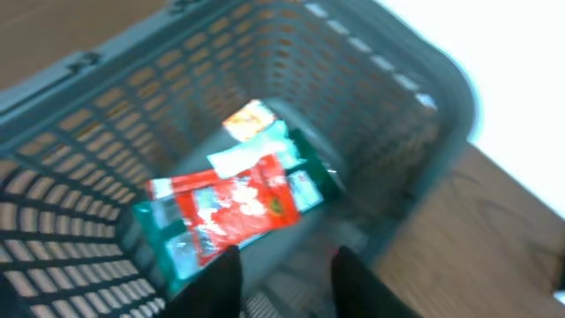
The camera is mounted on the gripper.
quick one: does the packet at pixel (239,205) move right or left to get to the basket at pixel (98,168)?
Answer:
left
Say the robot moves its gripper 20 cm forward in the direction it's pointing. Would the fingertips end up short of where they'd be level with the packet at pixel (239,205)?
Answer:
yes
